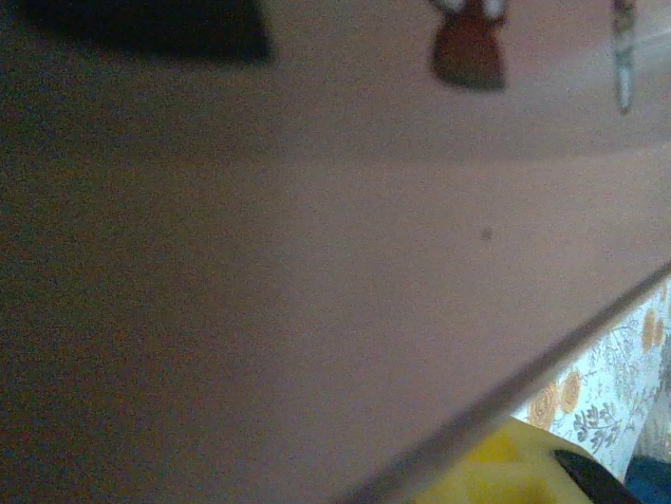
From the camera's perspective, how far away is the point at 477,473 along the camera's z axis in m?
0.058

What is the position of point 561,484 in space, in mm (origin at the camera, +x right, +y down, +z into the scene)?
(30, 31, 54)

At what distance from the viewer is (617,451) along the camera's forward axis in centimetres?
32.9

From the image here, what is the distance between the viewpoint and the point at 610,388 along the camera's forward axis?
30.7cm

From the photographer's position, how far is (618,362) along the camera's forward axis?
0.316 meters

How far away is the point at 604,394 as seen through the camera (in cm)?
30.0

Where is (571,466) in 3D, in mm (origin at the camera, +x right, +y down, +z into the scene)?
(34, 31, 58)

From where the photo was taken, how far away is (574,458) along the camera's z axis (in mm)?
60

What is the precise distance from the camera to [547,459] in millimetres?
60

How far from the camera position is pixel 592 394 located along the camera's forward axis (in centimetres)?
28.3

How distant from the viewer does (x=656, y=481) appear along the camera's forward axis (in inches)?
13.12

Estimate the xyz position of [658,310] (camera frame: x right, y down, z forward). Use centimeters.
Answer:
(31.0, 5.6, 38.7)
